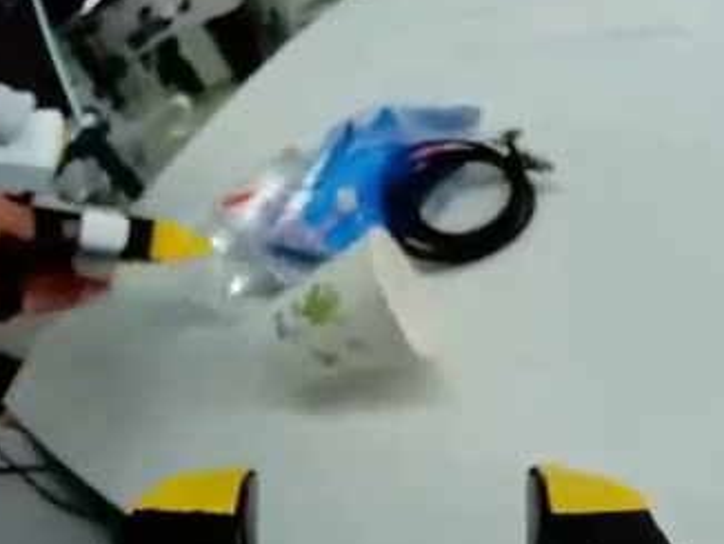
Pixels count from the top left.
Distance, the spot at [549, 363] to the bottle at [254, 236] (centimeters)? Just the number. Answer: 24.5
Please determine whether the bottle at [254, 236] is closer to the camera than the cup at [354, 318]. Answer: no
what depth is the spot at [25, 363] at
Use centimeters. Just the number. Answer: 48.8
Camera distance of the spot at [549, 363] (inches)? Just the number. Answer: 8.7
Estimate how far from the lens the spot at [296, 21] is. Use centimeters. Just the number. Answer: 259.0
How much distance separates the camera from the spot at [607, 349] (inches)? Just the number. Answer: 8.3
